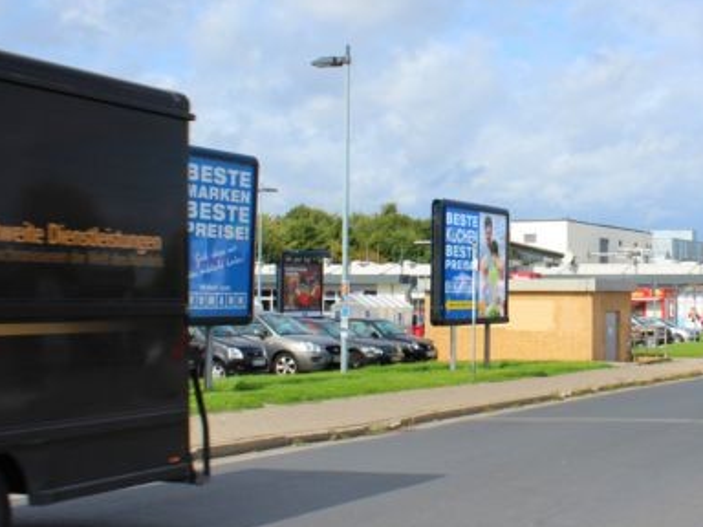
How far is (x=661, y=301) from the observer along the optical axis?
67.4 meters

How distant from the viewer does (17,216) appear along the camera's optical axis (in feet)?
26.4

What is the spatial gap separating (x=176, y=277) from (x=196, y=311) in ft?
41.5

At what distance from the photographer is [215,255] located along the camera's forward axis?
22.4 metres

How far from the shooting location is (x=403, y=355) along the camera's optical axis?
3790cm

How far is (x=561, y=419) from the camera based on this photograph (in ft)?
63.1

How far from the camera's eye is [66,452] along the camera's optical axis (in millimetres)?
8416

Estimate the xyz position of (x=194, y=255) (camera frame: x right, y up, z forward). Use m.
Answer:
(-2.70, 0.15, 22.10)

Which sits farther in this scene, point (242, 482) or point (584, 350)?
point (584, 350)

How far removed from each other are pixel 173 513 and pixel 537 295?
28.8 meters

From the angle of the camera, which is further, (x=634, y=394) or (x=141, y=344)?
(x=634, y=394)

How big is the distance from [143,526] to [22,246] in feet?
10.2

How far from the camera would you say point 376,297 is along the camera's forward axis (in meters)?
65.8

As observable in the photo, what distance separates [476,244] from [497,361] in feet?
21.5

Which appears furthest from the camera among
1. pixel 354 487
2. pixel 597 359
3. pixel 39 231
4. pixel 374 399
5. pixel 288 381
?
pixel 597 359

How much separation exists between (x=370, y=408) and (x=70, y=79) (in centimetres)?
1212

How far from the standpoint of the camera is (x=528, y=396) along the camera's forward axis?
23.2m

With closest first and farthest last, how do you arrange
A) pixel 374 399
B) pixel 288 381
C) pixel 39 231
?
pixel 39 231
pixel 374 399
pixel 288 381

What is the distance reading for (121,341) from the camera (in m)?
8.81

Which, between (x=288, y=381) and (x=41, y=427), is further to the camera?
(x=288, y=381)

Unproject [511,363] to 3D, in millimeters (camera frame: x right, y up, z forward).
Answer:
(4633, -2892, 35769)

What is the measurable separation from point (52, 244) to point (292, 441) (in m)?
8.17

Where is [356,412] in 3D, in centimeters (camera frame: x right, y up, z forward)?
(9, -228, 1922)
